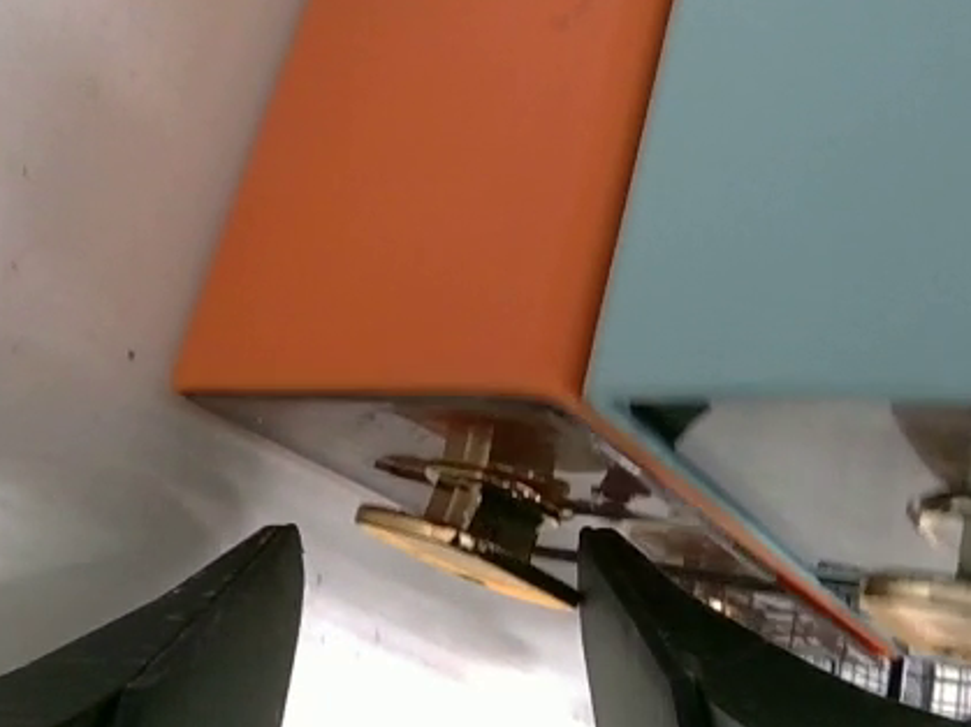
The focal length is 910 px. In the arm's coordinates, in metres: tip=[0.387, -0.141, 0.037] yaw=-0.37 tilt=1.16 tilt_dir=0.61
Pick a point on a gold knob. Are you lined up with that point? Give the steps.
Gold knob: pixel (462, 549)
Going straight down, the gripper lands at: (431, 544)
Error right in the image ≈ -0.009 m (as if seen from straight overhead; perspective puts the point's pixel right of the landing spot)
Error up in the image ≈ 0.002 m
Image right, in the arm's axes = (cos(yaw), sin(yaw)) = (cos(-0.37), sin(-0.37)) = (0.932, -0.362)
Image up, in the arm's axes = (-sin(yaw), cos(yaw)) = (0.362, 0.932)
Move = error right × image right + error up × image up = -0.009 × (0.932, -0.362) + 0.002 × (0.362, 0.932) = (-0.008, 0.005) m
Target = tip + move = (0.387, -0.141) + (-0.008, 0.005) = (0.379, -0.136) m
Distance to move = √((-0.008)² + 0.005²) = 0.009 m
Lined up (within 0.02 m)? 0.009 < 0.02, so yes
